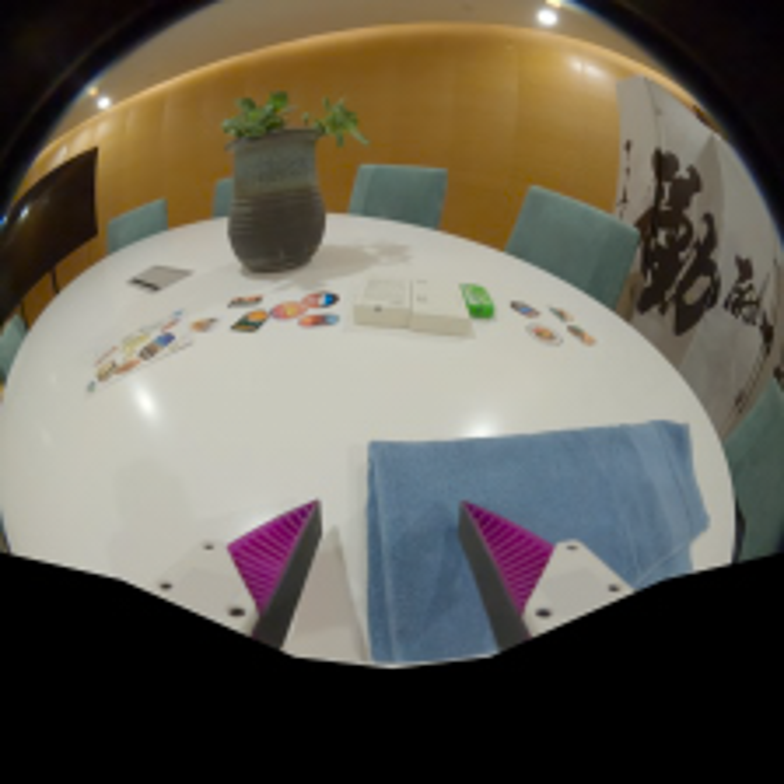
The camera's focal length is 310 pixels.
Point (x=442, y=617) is 0.017 m above the tabletop.
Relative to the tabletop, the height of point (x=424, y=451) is 0.020 m.
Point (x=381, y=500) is 0.024 m above the tabletop.
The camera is 0.206 m above the tabletop.
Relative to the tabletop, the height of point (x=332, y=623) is 0.000 m.
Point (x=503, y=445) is 0.016 m above the tabletop.
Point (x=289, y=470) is 0.000 m above the tabletop.
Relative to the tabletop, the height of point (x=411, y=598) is 0.019 m.
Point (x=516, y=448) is 0.016 m above the tabletop.
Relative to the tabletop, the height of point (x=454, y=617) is 0.016 m.
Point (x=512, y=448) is 0.016 m above the tabletop.
